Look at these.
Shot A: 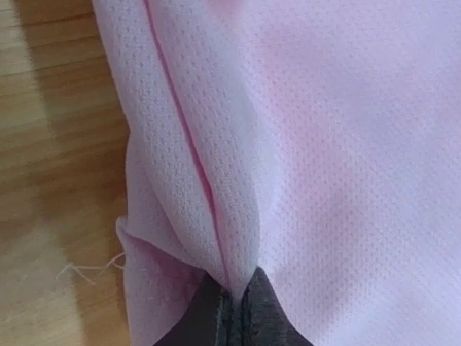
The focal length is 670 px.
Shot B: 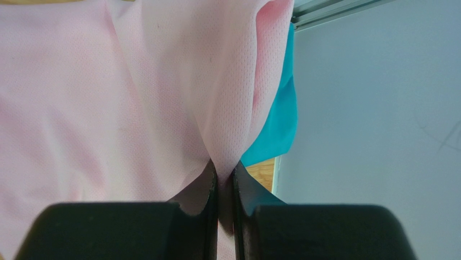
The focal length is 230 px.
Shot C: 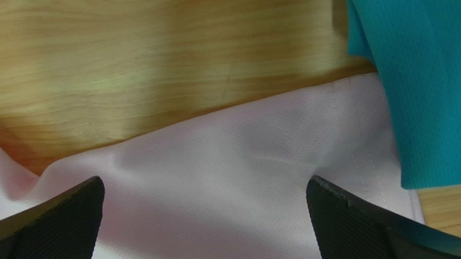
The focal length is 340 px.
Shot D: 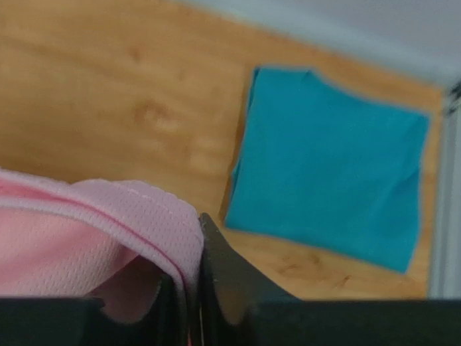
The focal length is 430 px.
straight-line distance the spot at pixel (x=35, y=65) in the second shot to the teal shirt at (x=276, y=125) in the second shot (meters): 0.271
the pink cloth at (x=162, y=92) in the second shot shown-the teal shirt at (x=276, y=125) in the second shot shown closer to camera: pink cloth
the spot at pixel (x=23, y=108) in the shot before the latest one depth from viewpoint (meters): 0.158
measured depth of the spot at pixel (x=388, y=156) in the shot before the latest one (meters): 0.144
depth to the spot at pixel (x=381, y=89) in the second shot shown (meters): 0.318
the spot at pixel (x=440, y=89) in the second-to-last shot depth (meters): 0.124
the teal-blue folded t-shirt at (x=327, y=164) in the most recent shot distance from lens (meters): 0.480
